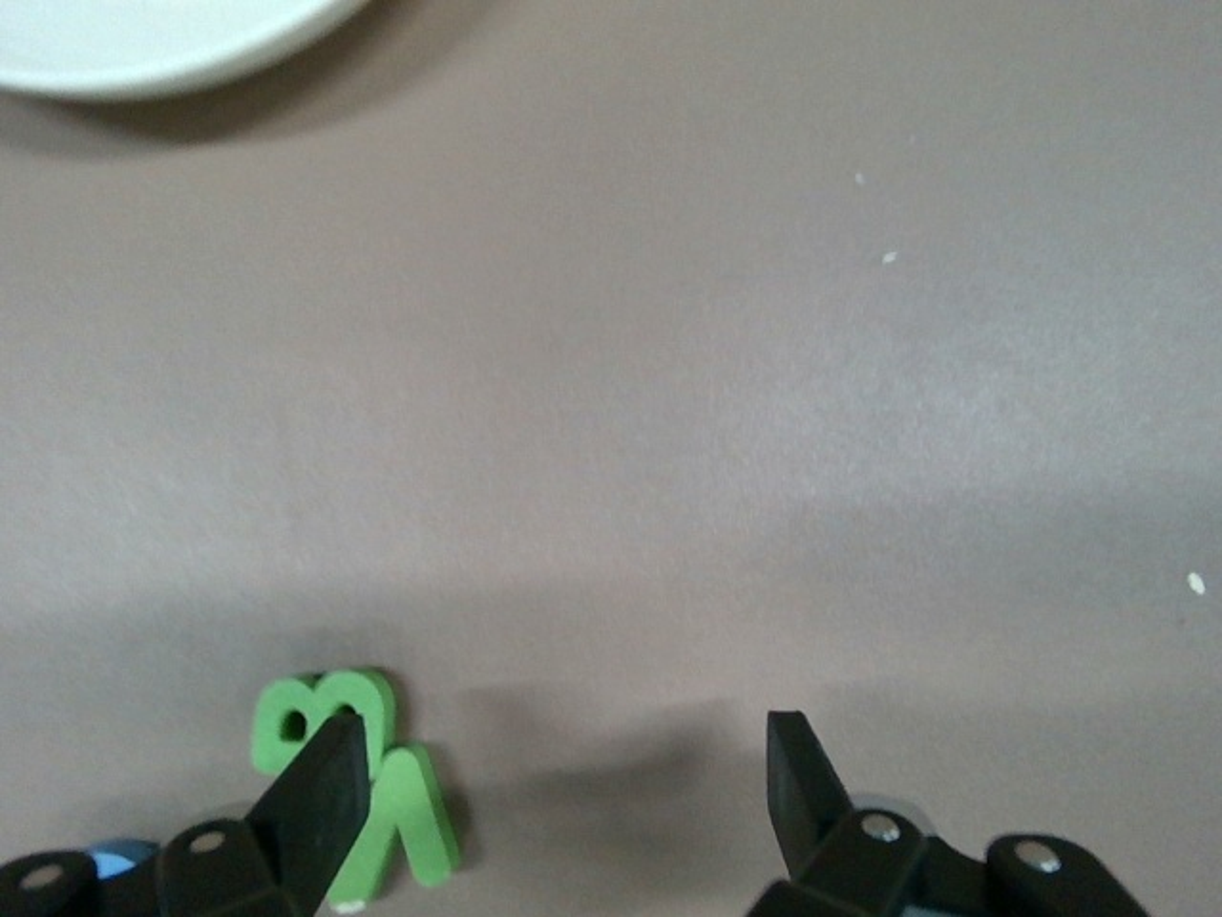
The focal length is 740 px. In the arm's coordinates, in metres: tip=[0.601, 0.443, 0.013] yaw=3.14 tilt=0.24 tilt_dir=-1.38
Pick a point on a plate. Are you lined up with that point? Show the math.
Plate: at (65, 48)
Going straight down, the gripper lands at: (573, 715)
Gap right in the picture ~ -0.125 m
Gap up in the picture ~ 0.167 m
Picture right, in the arm's axes = (cos(yaw), sin(yaw)) = (cos(3.14), sin(3.14)) = (-1.000, 0.002)
Picture up, in the arm's axes = (-sin(yaw), cos(yaw)) = (-0.002, -1.000)
Move = gap right * picture right + gap up * picture up = -0.125 * (-1.000, 0.002) + 0.167 * (-0.002, -1.000) = (0.125, -0.167) m
New position = tip + move = (0.601, 0.443) + (0.125, -0.167) = (0.726, 0.276) m
Distance to move = sqrt(0.125**2 + (-0.167)**2) = 0.209 m
Lined up (within 0.02 m)? 0.209 >= 0.02, so no
